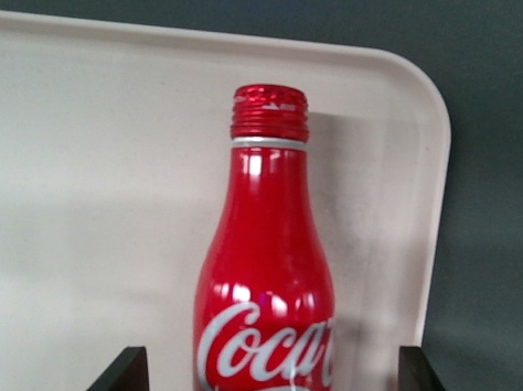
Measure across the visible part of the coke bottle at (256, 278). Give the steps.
Actual span ≈ 4.3 cm
Edges: (200, 277), (331, 281)
Span in the image = √((331 − 200)² + (281 − 277)²) = 131 px
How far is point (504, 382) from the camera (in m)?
0.182
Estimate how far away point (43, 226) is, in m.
0.189
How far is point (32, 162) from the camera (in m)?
0.188
